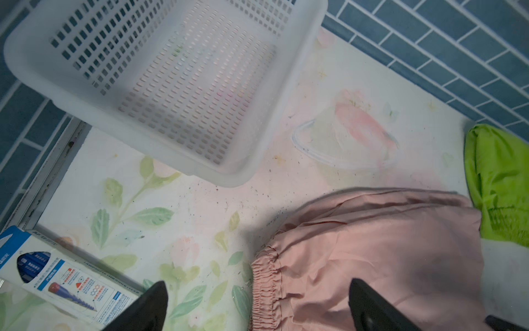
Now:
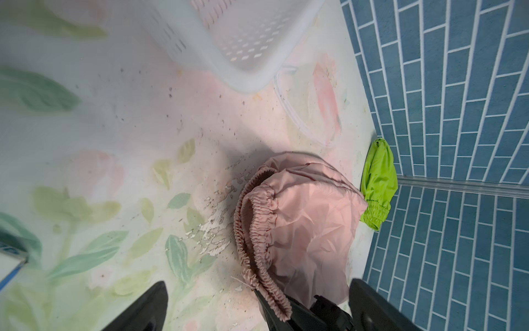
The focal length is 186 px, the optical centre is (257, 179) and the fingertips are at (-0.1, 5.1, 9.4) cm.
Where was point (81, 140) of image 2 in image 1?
[176, 233]
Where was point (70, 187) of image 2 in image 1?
[174, 261]
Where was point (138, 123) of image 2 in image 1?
[202, 214]
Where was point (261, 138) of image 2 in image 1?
[294, 190]
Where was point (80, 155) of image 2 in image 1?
[176, 242]
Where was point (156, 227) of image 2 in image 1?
[223, 280]
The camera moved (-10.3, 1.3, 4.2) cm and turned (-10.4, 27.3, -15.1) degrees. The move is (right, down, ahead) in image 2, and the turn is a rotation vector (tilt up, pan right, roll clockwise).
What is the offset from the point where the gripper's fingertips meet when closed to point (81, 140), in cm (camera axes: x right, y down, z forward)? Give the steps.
Match in image 1: (176, 233)
Lens distortion: small
Corrected for the turn = (176, 233) rotated by (10.4, -27.3, 15.1) degrees = (22, 166)
Shift in x = 22 - 81 = -59 px
Pixels from centre = 22 - 257 = -235 px
Depth = (focal length * move right - pixels from centre * move ahead) / shift = (186 * (-10.3) - (-235) * 4.2) / (-59) = (-1915.8 - (-987)) / (-59) = -928.8 / (-59) = 15.7 cm
Right of the camera = (x - centre x) * depth / focal length = (81 - 257) * 15.7 / 186 = -14.9 cm
Down from the camera = (y - centre y) * depth / focal length = (140 - 179) * 15.7 / 186 = -3.3 cm
Offset = (right, down, depth) - fingertips = (-14.9, -3.3, 15.7) - (-0.1, 5.1, 9.4) = (-14.8, -8.4, 6.3) cm
If I closed now, would that point be between the fingertips? no
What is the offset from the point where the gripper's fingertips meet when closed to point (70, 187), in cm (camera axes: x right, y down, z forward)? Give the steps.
Match in image 1: (174, 261)
Lens distortion: small
Corrected for the turn = (174, 261) rotated by (10.4, -27.3, 15.1) degrees = (12, 204)
Shift in x = 12 - 70 = -58 px
Pixels from centre = 12 - 257 = -245 px
Depth = (focal length * move right - pixels from centre * move ahead) / shift = (186 * (-10.3) - (-245) * 4.2) / (-58) = (-1915.8 - (-1029)) / (-58) = -886.8 / (-58) = 15.3 cm
Right of the camera ~ -15.4 cm
Down from the camera ~ 0.5 cm
Offset = (right, down, depth) - fingertips = (-15.4, 0.5, 15.3) - (-0.1, 5.1, 9.4) = (-15.3, -4.6, 5.9) cm
If I closed now, would that point be between the fingertips? no
